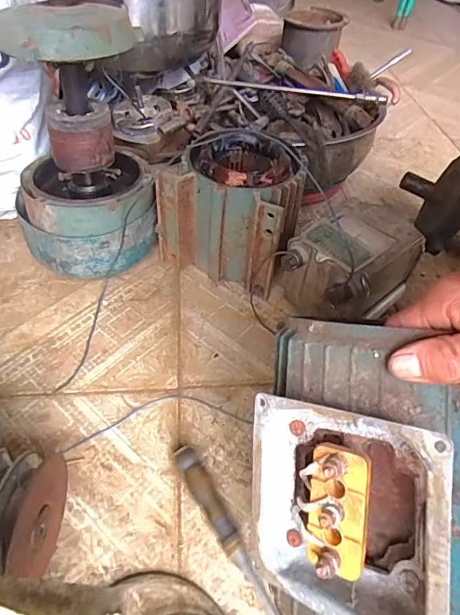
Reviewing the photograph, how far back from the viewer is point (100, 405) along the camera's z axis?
0.523 m

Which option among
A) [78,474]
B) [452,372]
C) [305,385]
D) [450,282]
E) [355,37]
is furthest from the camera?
[355,37]

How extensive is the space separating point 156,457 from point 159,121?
0.584 metres

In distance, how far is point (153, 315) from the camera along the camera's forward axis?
61.3cm

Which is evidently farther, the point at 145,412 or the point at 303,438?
the point at 145,412

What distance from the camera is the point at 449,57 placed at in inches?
54.02

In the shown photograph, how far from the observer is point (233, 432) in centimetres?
51.0

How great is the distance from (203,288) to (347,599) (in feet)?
1.431

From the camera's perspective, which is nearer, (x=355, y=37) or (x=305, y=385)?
(x=305, y=385)

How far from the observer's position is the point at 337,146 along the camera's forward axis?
0.670 meters

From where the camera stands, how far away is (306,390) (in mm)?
307

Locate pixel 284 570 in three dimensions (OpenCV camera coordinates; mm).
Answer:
(33, 156, 293)

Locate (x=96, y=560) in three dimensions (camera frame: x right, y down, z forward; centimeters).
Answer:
(-11.7, 22.0, 42.5)

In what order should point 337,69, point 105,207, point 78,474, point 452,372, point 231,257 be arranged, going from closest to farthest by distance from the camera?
point 452,372
point 78,474
point 105,207
point 231,257
point 337,69

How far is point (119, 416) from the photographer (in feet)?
1.688

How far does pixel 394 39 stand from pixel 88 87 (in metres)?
1.163

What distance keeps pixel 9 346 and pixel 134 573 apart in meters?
0.301

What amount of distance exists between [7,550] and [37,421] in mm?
202

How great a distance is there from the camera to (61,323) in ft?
1.948

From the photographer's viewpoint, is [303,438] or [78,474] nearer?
[303,438]

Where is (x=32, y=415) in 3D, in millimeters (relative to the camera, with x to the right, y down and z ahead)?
(-216, 116, 511)

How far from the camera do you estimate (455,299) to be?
0.266m

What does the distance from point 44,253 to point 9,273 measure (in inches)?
3.37
